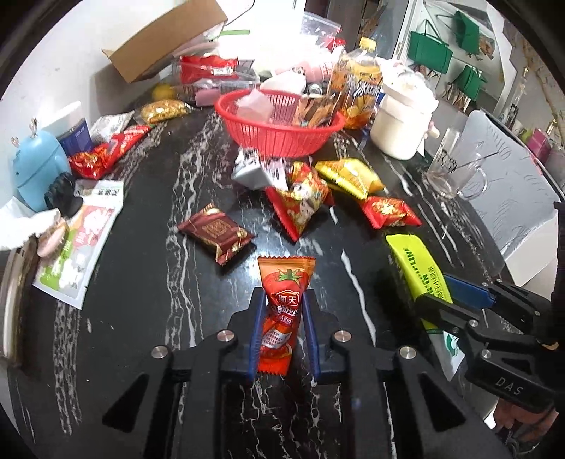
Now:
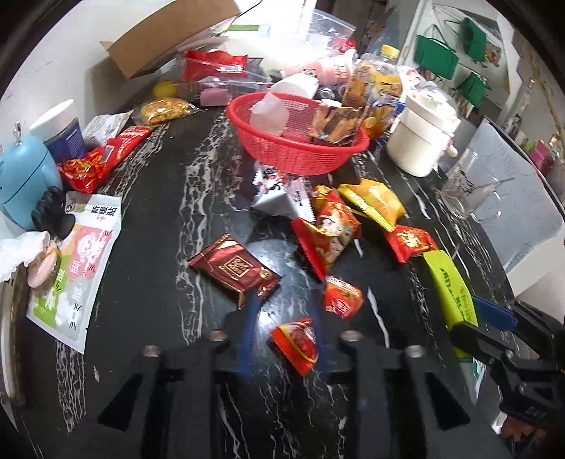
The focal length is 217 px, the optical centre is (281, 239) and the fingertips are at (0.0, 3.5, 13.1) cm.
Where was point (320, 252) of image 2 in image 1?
[291, 214]
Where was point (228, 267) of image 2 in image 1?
[210, 228]
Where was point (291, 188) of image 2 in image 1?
[271, 167]
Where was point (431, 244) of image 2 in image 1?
[408, 212]
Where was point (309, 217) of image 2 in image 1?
[283, 187]
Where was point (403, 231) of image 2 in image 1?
[379, 201]
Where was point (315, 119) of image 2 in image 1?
[297, 110]
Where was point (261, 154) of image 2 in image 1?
[244, 138]
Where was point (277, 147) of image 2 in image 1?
[257, 131]
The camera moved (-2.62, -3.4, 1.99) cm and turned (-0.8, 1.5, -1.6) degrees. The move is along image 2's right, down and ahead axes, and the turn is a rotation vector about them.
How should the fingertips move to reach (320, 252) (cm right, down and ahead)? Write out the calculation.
Match in image 1: (291, 214)
Lens distortion: small
Corrected for the turn = (291, 214) rotated by (0.8, -1.5, 1.6) degrees = (286, 211)
Parallax in y = 211 - 252 = -41 px
Pixels from centre = 211 - 239 = -28 px
Depth = (focal length * move down - pixels from centre * move ahead) / parallax = (217 * (-3.4) - (-28) * 1.99) / (-41) = (-737.8 - (-55.72)) / (-41) = -682.08 / (-41) = 16.6 cm
Right of the camera = (x - centre x) * depth / focal length = (320 - 281) * 16.6 / 217 = 3.0 cm
Down from the camera = (y - centre y) * depth / focal length = (252 - 239) * 16.6 / 217 = 1.0 cm
From the fingertips = (right, down, depth) - fingertips = (3.0, 1.0, 16.6) - (0.0, 3.5, 13.1) = (3.0, -2.5, 3.5) cm
Between the fingers? no
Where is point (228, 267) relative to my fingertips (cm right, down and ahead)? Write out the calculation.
Match in image 1: (210, 228)
Lens distortion: small
Corrected for the turn = (210, 228) rotated by (0.8, -1.5, 1.6) degrees = (204, 223)
Parallax in y = 223 - 267 = -44 px
Pixels from centre = 223 - 239 = -16 px
Depth = (focal length * move down - pixels from centre * move ahead) / parallax = (217 * (-3.4) - (-16) * 1.99) / (-44) = (-737.8 - (-31.84)) / (-44) = -705.96 / (-44) = 16.0 cm
Right of the camera ≈ -4.0 cm
Down from the camera ≈ 2.2 cm
From the fingertips = (right, down, depth) - fingertips = (-4.0, 2.2, 16.0) - (0.0, 3.5, 13.1) = (-4.0, -1.3, 2.9) cm
Between the fingers? no
